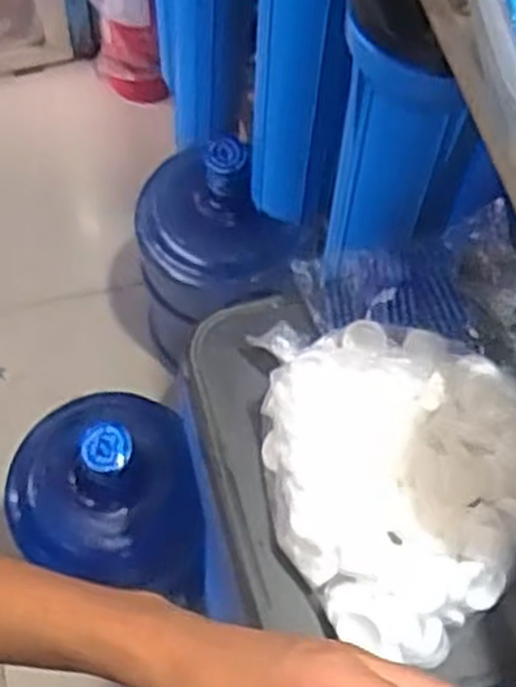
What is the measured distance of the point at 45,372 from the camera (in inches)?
59.51

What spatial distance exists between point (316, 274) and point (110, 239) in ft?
3.32

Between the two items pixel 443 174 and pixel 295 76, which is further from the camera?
pixel 295 76

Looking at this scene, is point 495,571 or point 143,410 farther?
point 143,410

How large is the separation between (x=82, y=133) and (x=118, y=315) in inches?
15.33

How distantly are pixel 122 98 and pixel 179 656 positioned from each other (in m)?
1.52

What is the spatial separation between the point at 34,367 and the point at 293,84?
0.72 meters

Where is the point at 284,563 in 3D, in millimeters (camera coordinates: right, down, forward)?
(18, 151, 615)

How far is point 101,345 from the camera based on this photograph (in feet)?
5.07

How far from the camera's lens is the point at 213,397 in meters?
0.69

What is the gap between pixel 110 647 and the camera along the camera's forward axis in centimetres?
39.6

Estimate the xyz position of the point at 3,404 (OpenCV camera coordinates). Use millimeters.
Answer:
(-426, 103, 1516)

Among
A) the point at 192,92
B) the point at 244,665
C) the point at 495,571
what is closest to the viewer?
the point at 244,665

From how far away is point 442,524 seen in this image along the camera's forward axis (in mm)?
592

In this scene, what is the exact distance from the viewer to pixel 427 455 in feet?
1.99

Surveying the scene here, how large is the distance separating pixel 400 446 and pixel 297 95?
1.797 ft

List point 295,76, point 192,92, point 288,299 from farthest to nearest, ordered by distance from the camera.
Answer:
point 192,92 > point 295,76 > point 288,299

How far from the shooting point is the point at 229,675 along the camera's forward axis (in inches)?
14.81

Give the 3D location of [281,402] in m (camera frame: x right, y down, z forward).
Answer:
(0.016, 0.041, 0.627)

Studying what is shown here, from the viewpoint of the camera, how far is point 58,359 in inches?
59.94

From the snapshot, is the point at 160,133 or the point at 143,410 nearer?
the point at 143,410

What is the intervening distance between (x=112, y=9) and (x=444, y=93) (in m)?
1.14

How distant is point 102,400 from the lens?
3.742ft
